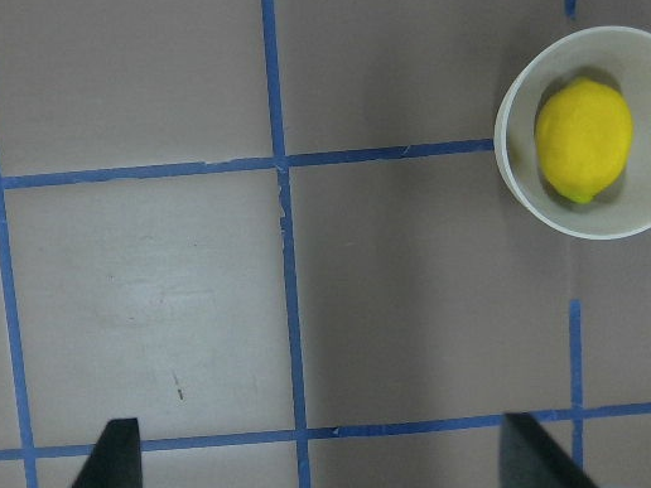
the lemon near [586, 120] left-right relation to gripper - Right.
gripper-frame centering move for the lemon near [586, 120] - Right 21.7 centimeters, then up 10.0 centimeters.
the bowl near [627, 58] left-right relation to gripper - Right.
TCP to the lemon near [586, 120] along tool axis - 27.5 centimeters.
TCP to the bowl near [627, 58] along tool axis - 28.9 centimeters.
